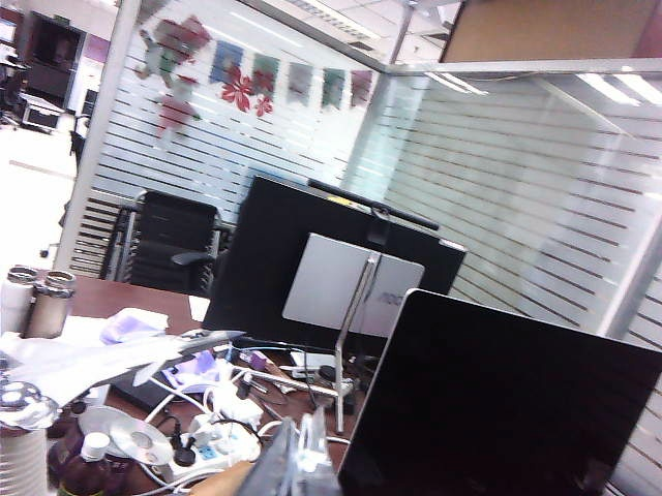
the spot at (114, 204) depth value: 98.4 inches.
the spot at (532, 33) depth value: 84.8 inches.
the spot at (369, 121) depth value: 121.6 inches.
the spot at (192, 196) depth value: 105.7 inches.
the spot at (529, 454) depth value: 34.7 inches.
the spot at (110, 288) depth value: 57.7 inches.
